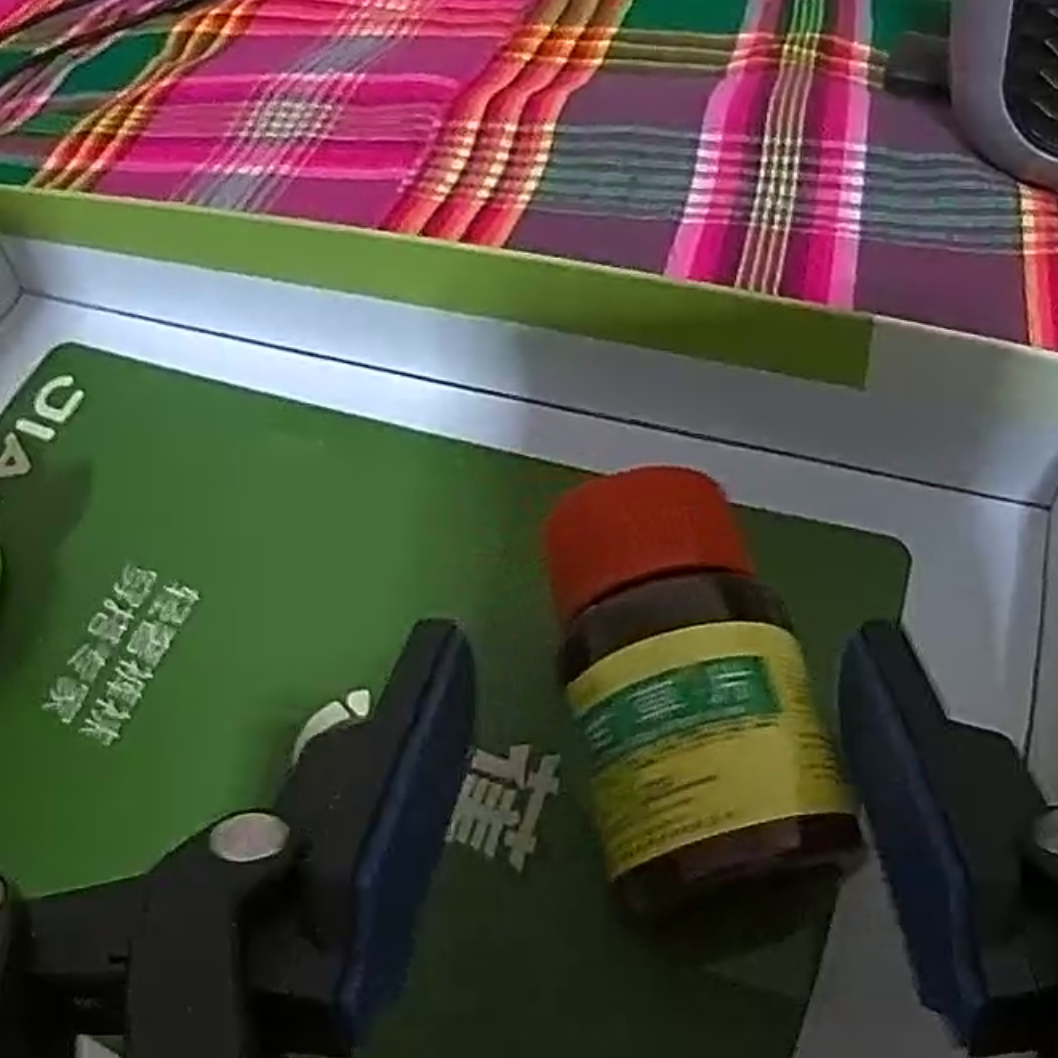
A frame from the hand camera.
Before the grasp: does the brown medicine bottle at pixel <714, 788> fit within a 4 cm grip aperture? Answer in JSON.
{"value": true}
